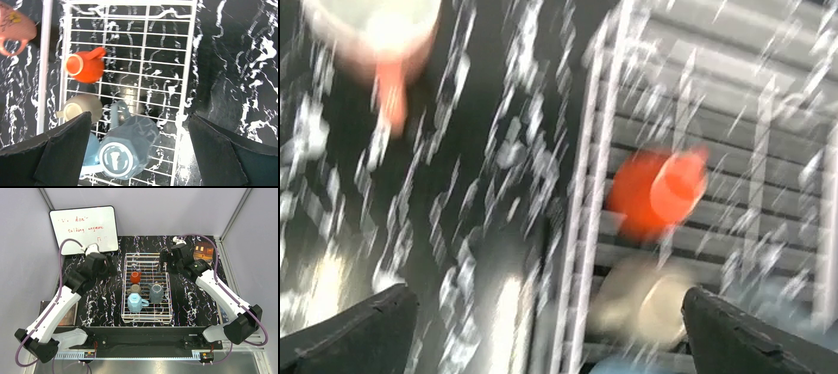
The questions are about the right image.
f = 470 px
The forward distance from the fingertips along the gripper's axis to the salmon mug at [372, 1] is 24.5cm.
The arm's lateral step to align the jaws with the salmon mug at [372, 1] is 12.7cm to the left.
